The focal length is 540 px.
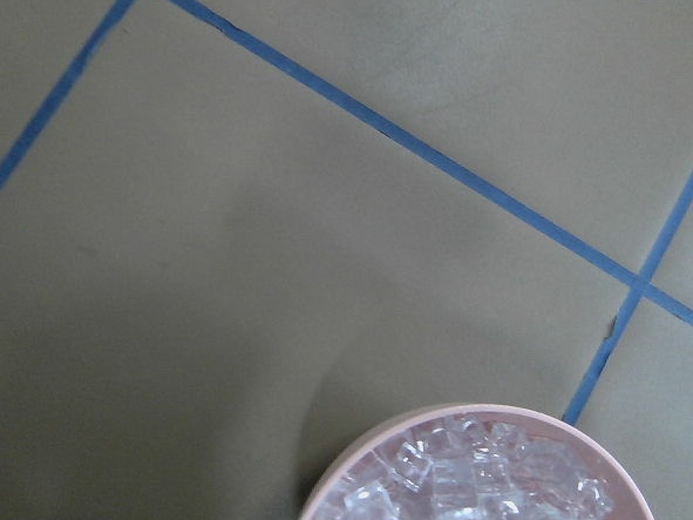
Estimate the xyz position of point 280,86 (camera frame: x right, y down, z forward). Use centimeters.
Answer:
(-4.4, -11.7, 36.1)

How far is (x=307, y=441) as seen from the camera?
1.169 ft

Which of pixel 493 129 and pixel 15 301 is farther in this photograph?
pixel 493 129

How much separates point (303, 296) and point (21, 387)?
0.183 metres

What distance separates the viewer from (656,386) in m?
0.390

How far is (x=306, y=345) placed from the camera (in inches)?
14.11

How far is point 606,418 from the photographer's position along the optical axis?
0.385 meters

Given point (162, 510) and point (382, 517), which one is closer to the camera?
point (382, 517)

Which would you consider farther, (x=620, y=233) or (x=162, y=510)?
(x=620, y=233)

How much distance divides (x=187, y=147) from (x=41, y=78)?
0.101 meters

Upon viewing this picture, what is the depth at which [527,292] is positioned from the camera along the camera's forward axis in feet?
1.245

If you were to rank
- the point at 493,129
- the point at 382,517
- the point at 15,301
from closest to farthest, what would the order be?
the point at 382,517, the point at 15,301, the point at 493,129

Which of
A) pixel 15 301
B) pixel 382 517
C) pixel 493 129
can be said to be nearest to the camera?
pixel 382 517

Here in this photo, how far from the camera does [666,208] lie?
396 millimetres

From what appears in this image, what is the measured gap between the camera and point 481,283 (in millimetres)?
375

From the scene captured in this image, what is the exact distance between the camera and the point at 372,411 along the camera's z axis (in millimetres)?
363

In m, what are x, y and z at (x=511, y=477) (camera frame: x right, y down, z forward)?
(0.095, 0.124, 0.315)

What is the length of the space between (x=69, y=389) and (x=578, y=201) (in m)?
0.363

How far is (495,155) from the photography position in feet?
1.245

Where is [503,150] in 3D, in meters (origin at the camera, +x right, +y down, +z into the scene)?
(0.110, -0.077, 0.381)

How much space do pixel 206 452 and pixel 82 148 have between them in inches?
8.27

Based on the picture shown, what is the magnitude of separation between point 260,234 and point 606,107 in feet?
0.866

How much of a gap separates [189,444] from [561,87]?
13.86 inches
